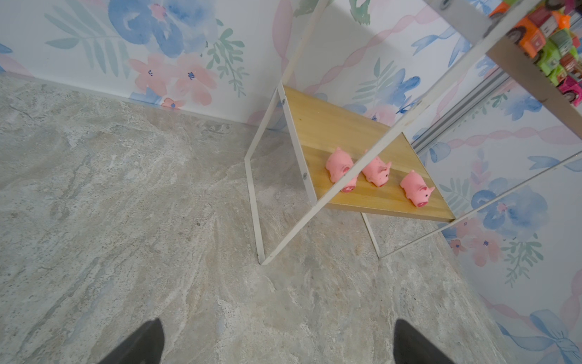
Depth to the surface at 537,88, please. I need it in cm. Number only.
19.8

Estimate the camera's range to the surface at 266,18. I need it in cm. Number only.
41.3

Compute the depth of the surface at 222,54 in camera coordinates. I need it in cm. Number only.
43.2

The surface at 290,11 or the surface at 150,281, farther from camera?
surface at 290,11

How far does the camera sit from the surface at 548,325 in cm? Number only.
57.8

Checking: how far is the surface at 395,60 from my camera right now in cm? Number only.
57.0

